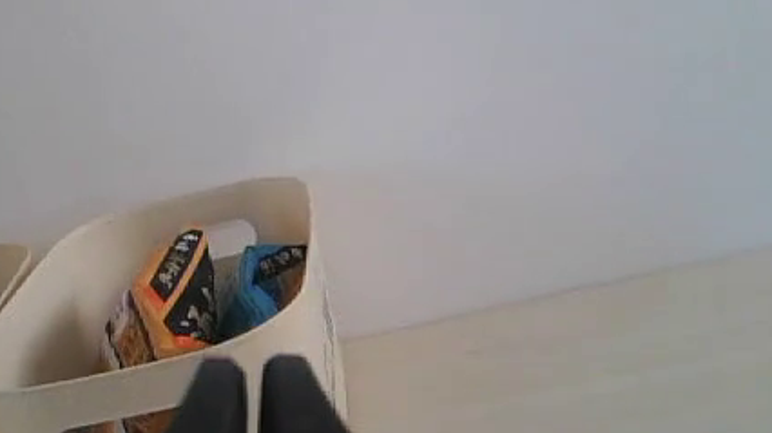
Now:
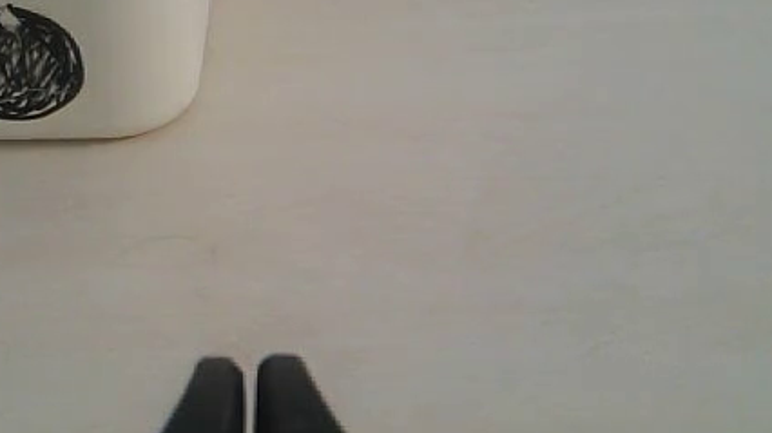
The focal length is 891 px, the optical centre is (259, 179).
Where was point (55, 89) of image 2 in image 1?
out of view
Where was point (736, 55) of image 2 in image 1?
out of view
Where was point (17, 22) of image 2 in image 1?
out of view
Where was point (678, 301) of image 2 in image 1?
out of view
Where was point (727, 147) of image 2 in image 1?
out of view
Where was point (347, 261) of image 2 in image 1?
out of view
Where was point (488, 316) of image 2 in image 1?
out of view
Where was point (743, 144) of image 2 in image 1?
out of view
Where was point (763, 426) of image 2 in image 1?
out of view
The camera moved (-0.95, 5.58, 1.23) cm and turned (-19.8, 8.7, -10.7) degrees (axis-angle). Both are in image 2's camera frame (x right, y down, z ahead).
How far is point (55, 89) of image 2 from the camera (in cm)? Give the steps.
In image 1: out of view, so can't triangulate
Estimated depth ≈ 44.5 cm
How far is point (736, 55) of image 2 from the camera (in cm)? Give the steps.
In image 1: out of view, so can't triangulate
Estimated depth ≈ 51.9 cm
